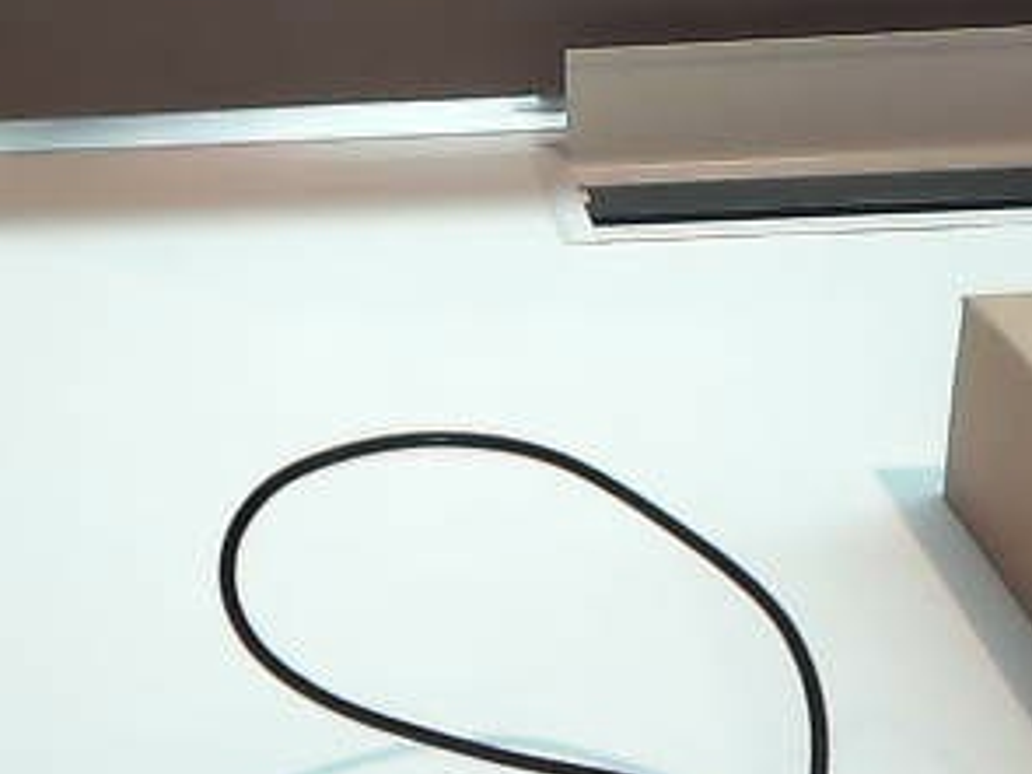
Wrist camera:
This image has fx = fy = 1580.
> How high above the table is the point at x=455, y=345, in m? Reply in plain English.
Its height is 0.000 m.
